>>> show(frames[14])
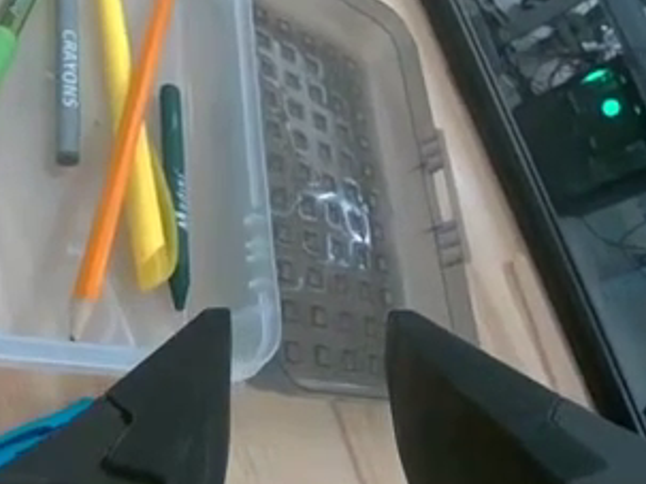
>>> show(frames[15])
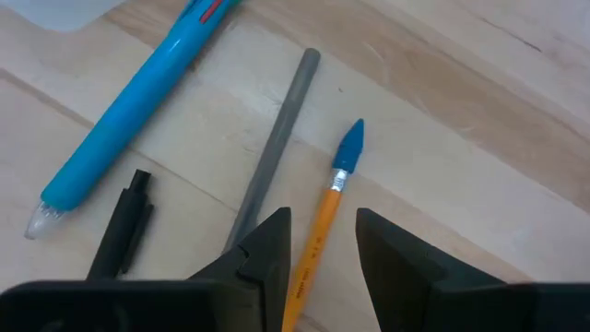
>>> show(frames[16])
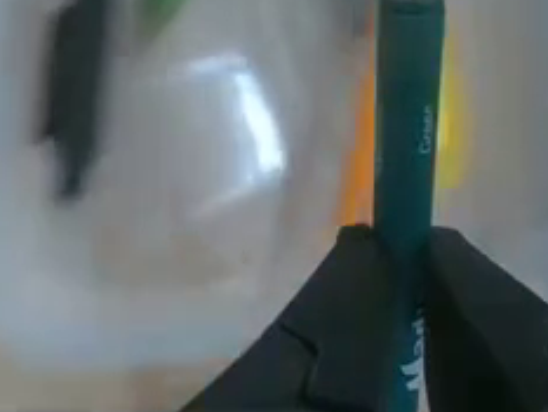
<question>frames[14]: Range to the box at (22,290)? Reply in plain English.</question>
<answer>About 198 mm from the camera.</answer>
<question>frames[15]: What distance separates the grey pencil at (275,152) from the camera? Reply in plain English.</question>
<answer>Roughly 138 mm from the viewpoint.</answer>
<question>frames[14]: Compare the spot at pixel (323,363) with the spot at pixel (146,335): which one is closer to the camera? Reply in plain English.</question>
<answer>The spot at pixel (146,335) is closest.</answer>
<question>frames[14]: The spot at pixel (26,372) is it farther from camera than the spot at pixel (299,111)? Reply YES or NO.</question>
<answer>NO</answer>
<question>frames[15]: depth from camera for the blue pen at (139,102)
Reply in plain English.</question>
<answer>The camera is 126 mm from the blue pen at (139,102).</answer>
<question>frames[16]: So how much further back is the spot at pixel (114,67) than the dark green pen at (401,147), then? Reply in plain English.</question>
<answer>The spot at pixel (114,67) sits 80 mm further back.</answer>
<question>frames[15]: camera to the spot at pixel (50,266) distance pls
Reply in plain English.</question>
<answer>I'd say 123 mm.</answer>
